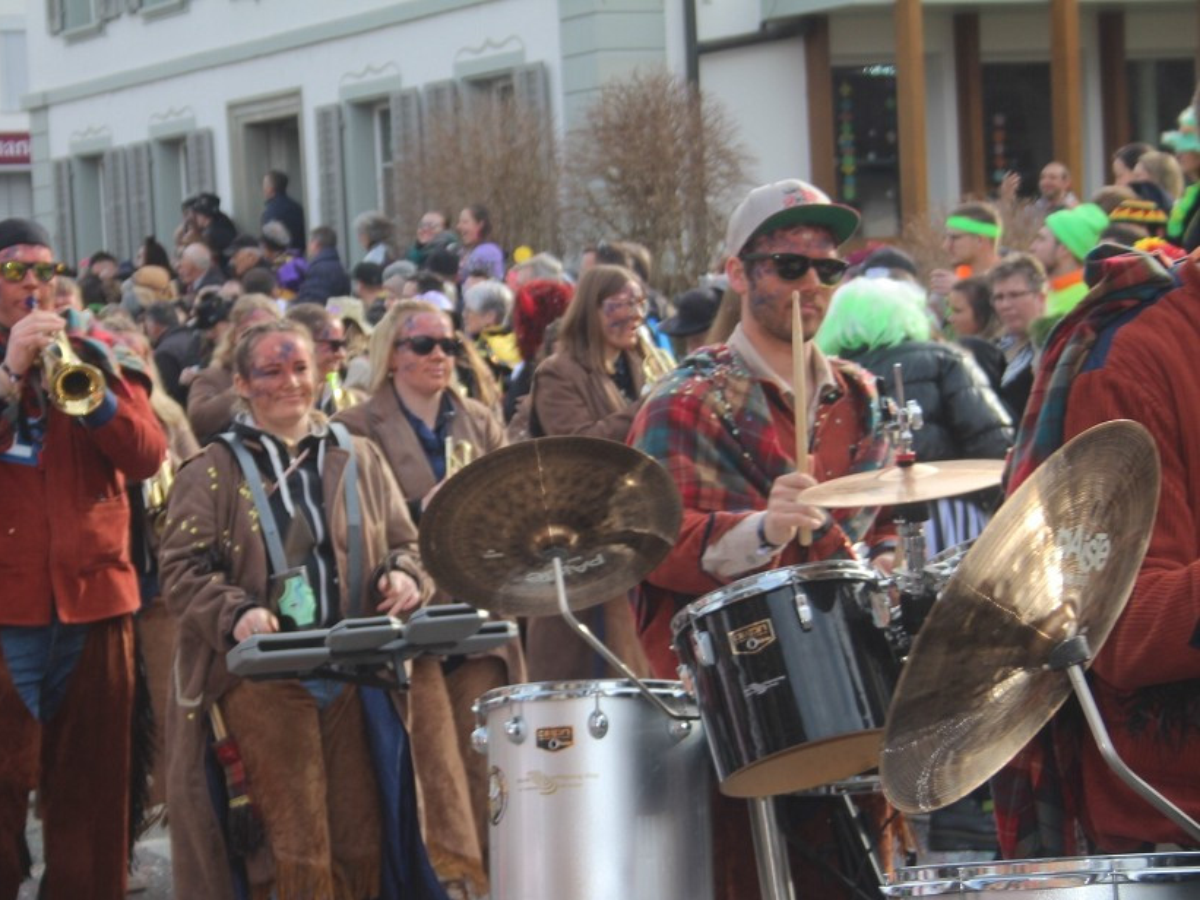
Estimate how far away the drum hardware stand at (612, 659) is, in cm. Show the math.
Edges: (551, 567), (692, 728)
Actual size: about 41.3 cm
Size in pixels = sqrt((692 - 551)^2 + (728 - 567)^2) = 214 px
Focal length: about 4080 px
Distance = focal length * actual size / size in pixels = 4080 * 41.3 / 214 = 787.4 cm
